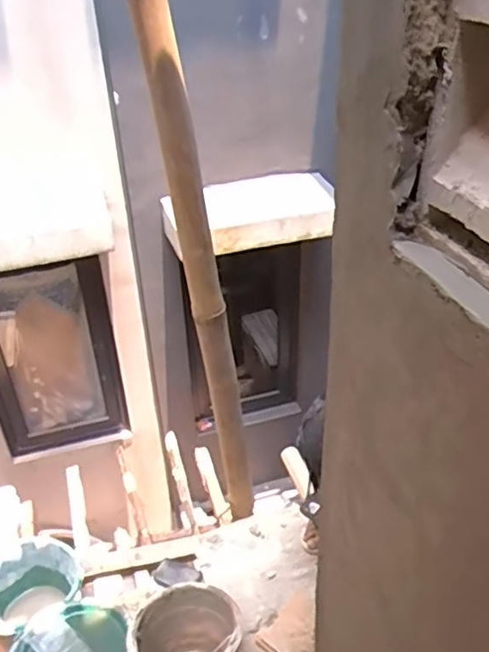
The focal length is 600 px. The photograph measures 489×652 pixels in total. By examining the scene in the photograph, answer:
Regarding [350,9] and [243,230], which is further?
[243,230]

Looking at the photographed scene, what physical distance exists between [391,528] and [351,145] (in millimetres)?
411

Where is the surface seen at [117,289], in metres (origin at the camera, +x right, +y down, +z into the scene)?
(-0.562, -0.160, 2.652)

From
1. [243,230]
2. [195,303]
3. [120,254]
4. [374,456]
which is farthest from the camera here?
[120,254]

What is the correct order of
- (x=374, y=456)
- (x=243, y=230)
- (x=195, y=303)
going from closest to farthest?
(x=374, y=456) → (x=195, y=303) → (x=243, y=230)

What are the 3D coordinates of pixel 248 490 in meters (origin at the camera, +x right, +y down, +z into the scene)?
(0.010, 0.448, 1.641)

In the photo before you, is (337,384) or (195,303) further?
(195,303)

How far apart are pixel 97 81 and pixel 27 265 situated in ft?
2.28

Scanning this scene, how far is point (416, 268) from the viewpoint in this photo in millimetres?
506

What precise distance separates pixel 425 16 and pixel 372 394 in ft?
1.14

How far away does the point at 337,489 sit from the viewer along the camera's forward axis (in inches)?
31.61

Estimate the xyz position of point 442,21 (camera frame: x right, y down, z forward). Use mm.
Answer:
(141, -217, 440)

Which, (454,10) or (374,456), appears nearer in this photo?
(454,10)

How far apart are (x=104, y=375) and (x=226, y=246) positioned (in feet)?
2.99

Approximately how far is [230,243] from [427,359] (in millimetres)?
1927

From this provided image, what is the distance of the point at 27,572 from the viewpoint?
1.49 meters

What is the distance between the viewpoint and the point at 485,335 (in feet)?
1.42

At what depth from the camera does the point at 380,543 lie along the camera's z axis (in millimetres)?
706

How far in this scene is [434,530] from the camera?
585 millimetres

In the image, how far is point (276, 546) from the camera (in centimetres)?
160.2

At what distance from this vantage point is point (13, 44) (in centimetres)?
169.0

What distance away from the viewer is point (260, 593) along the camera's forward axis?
1501 mm

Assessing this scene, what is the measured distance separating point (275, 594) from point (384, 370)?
1091 millimetres
